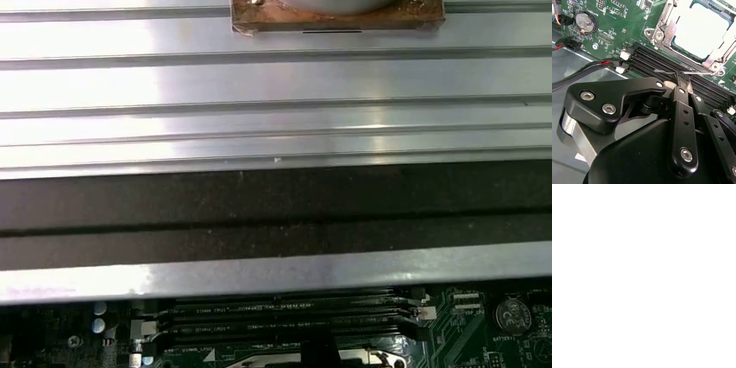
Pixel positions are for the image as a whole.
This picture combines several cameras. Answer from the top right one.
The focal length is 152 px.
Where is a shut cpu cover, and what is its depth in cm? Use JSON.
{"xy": [662, 28], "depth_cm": 15.4}
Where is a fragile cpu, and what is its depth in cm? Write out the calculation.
Location: (701, 28)
Edges: (688, 51), (712, 11)
Size in pixels = √((712 − 688)² + (51 − 11)²) = 47 px
True size ≈ 4.3 cm
Distance from the camera = focal length × true size / size in pixels = 152 × 4.3 / 47 = 13.9 cm
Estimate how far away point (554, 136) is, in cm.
11.6
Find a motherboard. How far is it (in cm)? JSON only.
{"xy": [617, 27], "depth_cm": 16.6}
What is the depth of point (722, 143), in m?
0.081
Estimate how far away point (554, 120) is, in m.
0.125
